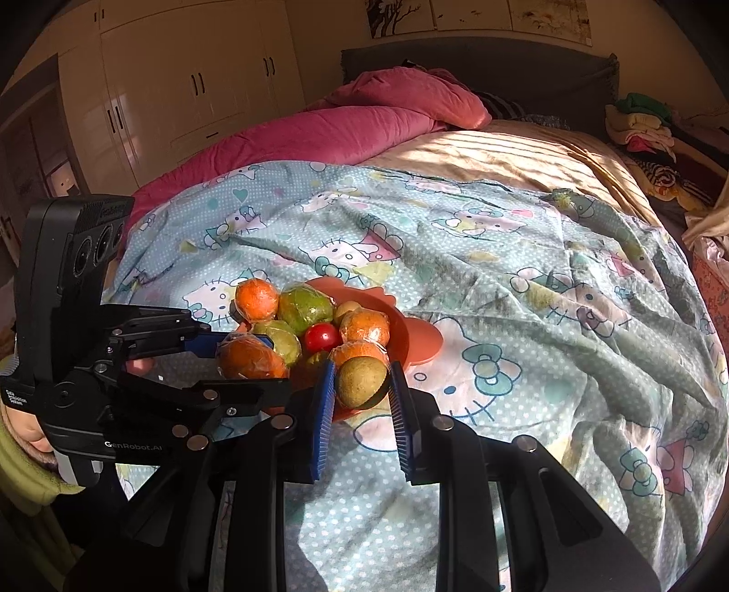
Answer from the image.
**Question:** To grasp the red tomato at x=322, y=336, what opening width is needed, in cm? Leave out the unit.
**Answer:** 2.8

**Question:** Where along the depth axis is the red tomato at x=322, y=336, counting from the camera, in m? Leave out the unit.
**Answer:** 0.205

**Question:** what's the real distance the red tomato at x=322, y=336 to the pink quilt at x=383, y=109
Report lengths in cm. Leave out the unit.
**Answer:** 76.1

